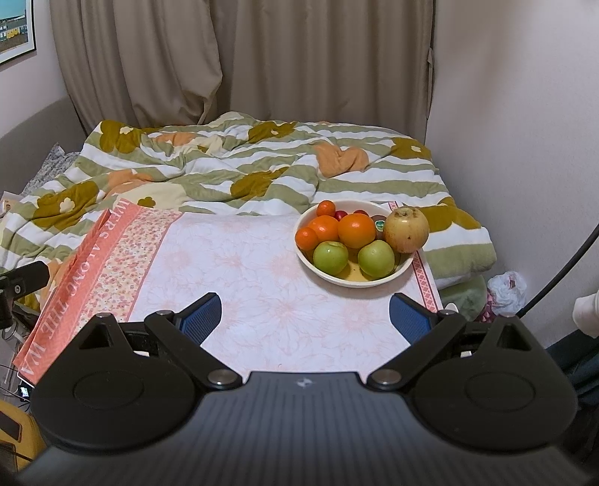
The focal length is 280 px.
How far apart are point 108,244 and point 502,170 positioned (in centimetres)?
115.4

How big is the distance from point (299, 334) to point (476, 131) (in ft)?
3.338

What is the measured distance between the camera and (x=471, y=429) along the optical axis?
3.4 centimetres

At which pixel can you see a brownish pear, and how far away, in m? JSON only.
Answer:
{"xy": [406, 230], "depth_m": 0.385}

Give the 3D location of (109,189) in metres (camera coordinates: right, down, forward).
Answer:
(-0.769, -0.160, 0.909)

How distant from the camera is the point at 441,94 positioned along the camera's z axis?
1.129 meters

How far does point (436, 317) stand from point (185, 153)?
1158mm

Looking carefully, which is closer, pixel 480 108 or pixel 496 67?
pixel 496 67

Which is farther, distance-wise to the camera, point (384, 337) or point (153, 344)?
point (384, 337)

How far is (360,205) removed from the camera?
51.7 cm

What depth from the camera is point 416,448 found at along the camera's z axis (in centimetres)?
3.4

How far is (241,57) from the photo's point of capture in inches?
48.26

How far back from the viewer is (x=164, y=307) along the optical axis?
379 mm

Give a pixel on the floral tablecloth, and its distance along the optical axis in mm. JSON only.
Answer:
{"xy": [262, 284], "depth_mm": 418}

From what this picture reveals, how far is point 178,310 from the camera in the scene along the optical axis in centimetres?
37.6

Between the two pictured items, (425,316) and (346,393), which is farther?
(425,316)

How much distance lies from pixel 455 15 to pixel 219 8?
113.1cm

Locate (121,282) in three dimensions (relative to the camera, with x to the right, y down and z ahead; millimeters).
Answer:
(-318, 92, 408)

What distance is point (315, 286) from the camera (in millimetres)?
416
